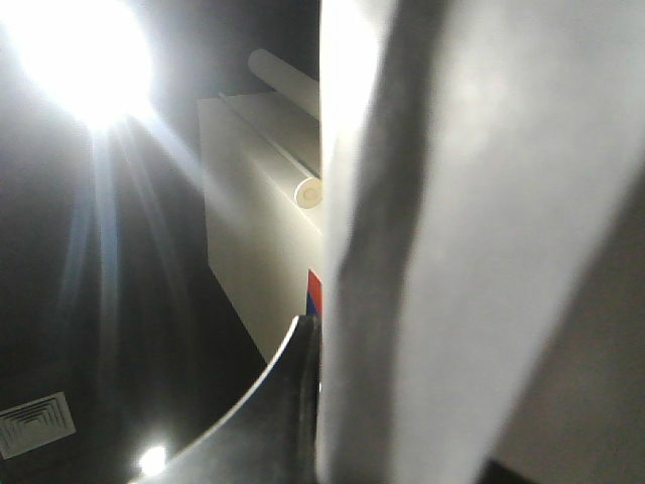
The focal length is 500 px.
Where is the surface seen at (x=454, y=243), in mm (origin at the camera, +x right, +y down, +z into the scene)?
(19, 3, 73)

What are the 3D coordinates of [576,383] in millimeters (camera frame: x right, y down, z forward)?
(49, 30, 97)

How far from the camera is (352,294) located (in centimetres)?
8.2

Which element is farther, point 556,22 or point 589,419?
point 589,419

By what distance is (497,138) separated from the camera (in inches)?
2.68

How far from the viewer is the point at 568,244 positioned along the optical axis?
6.7cm

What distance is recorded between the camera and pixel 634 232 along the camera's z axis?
0.301 feet

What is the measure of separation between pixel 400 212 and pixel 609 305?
49 millimetres

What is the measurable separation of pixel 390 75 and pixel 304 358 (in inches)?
2.14

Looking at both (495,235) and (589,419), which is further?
(589,419)

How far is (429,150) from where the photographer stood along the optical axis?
77 mm

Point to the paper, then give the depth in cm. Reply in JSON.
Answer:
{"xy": [504, 202], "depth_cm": 6.7}

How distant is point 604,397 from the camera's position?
3.62 inches

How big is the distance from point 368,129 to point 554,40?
3.1 cm

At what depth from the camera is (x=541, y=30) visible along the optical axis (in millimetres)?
63

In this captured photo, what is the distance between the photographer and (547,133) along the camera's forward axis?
6.3 cm

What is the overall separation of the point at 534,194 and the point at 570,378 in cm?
4.9
